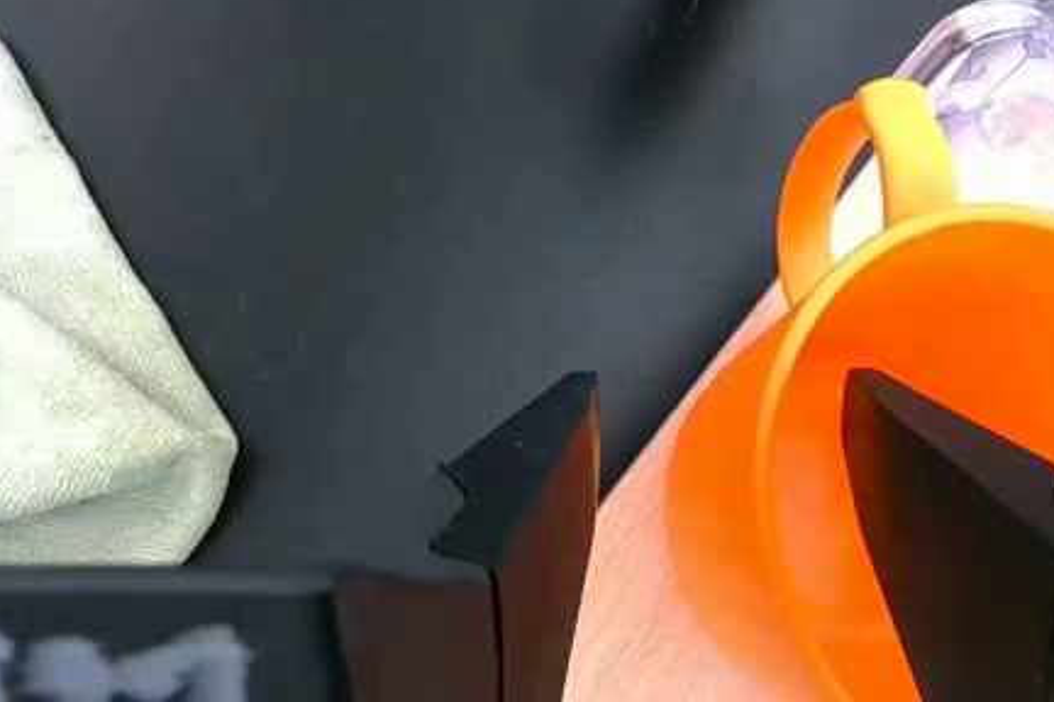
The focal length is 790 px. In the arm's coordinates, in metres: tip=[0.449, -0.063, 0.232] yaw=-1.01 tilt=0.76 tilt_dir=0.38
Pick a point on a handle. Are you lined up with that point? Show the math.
Handle: at (886, 115)
Where the gripper would land if lowered vertically: (627, 479)
Offset right in the picture ≈ 0.034 m
Offset up in the picture ≈ 0.053 m
Picture right, in the arm's axes = (cos(yaw), sin(yaw)) = (cos(-1.01), sin(-1.01)) = (0.532, -0.847)
Picture up, in the arm's axes = (-sin(yaw), cos(yaw)) = (0.847, 0.532)
Move = offset right × picture right + offset up × picture up = 0.034 × (0.532, -0.847) + 0.053 × (0.847, 0.532) = (0.063, -0.001) m
Target = tip + move = (0.449, -0.063) + (0.063, -0.001) = (0.512, -0.064) m
Length of the move = √(0.063² + (-0.001)²) = 0.063 m
Lined up (within 0.02 m)? 0.063 ≥ 0.02, so no
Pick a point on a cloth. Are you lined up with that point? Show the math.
Cloth: at (50, 444)
Where the gripper would land if lowered vertically: (627, 479)
Offset right in the picture ≈ -0.175 m
Offset up in the picture ≈ 0.018 m
Picture right, in the arm's axes = (cos(yaw), sin(yaw)) = (cos(-1.01), sin(-1.01)) = (0.532, -0.847)
Picture up, in the arm's axes = (-sin(yaw), cos(yaw)) = (0.847, 0.532)
Move = offset right × picture right + offset up × picture up = -0.175 × (0.532, -0.847) + 0.018 × (0.847, 0.532) = (-0.078, 0.158) m
Target = tip + move = (0.449, -0.063) + (-0.078, 0.158) = (0.371, 0.095) m
Length of the move = √((-0.078)² + 0.158²) = 0.176 m
Lined up (within 0.02 m)? 0.176 ≥ 0.02, so no
